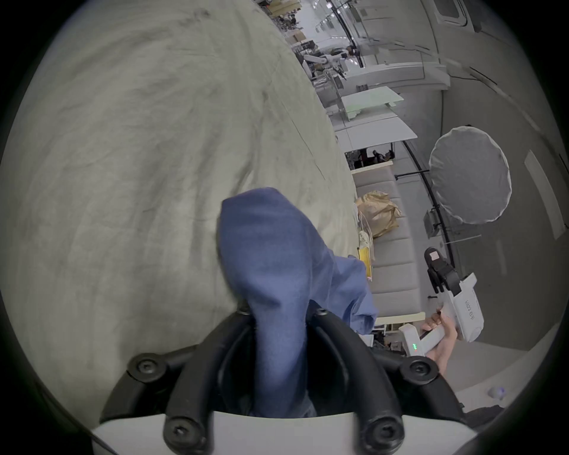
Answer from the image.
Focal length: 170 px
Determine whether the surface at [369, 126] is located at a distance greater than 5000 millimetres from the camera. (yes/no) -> No
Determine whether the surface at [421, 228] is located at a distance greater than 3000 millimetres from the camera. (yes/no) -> Yes
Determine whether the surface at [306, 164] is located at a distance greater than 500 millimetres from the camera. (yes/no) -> No
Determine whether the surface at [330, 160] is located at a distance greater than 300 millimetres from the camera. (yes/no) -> Yes
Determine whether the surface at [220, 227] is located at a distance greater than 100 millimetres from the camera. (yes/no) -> No
